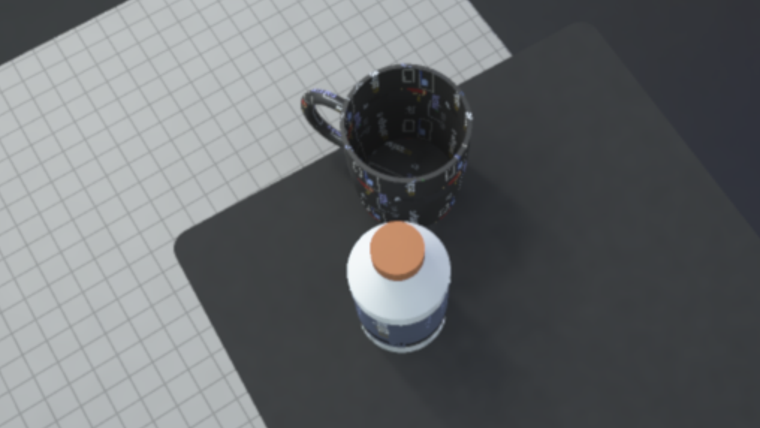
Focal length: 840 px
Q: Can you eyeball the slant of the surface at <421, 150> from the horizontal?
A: 1°
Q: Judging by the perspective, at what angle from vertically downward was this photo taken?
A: 21°
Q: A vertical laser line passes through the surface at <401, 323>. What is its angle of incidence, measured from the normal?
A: 88°
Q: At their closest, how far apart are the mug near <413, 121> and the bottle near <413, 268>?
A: 2.4 centimetres
